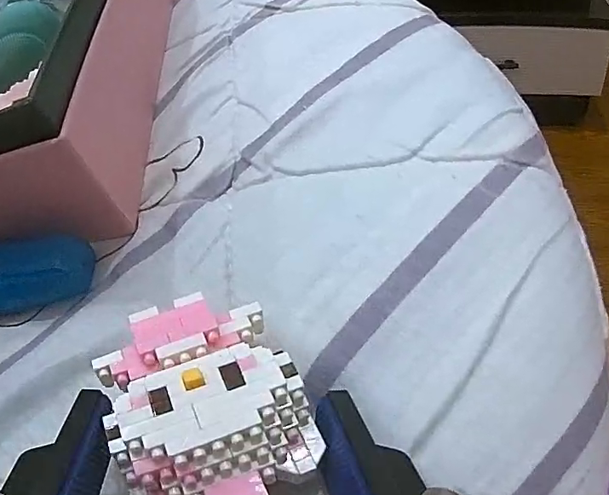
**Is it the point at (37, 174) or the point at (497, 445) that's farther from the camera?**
point at (37, 174)

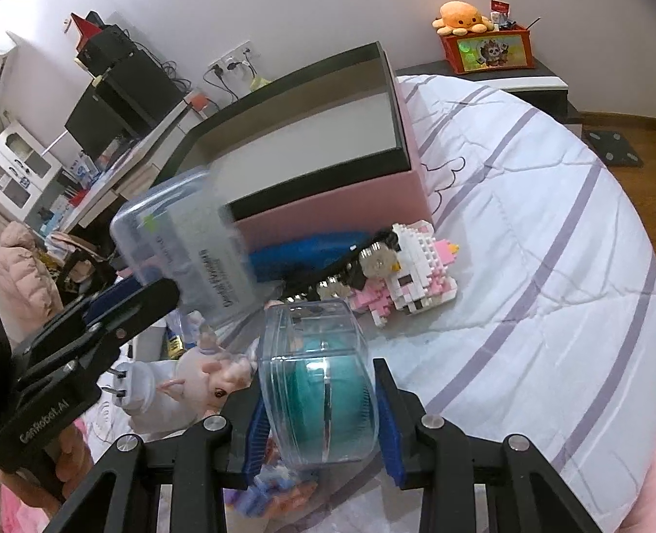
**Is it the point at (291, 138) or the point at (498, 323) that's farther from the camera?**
point at (291, 138)

